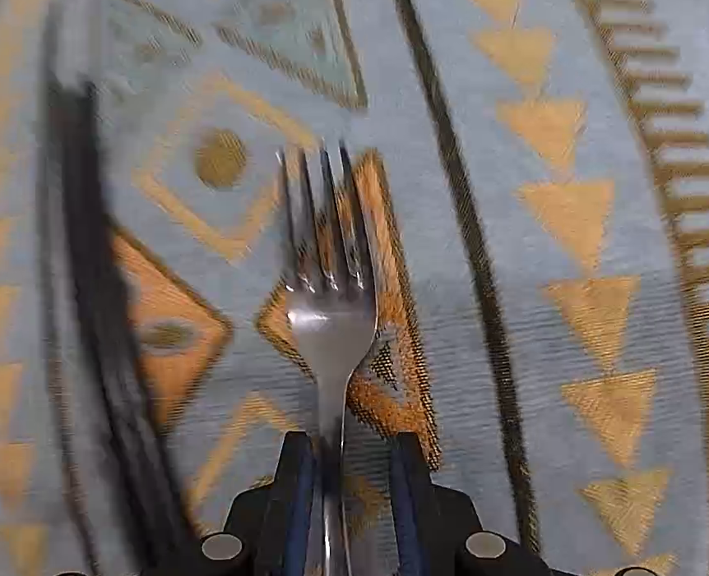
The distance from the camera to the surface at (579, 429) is 12 centimeters.
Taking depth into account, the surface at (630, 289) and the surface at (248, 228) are 11 centimeters apart.
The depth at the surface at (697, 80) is 13 centimeters.
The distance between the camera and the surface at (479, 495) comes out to 12 centimeters.
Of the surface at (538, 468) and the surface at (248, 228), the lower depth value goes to the surface at (538, 468).
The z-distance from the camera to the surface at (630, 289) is 13 centimeters.
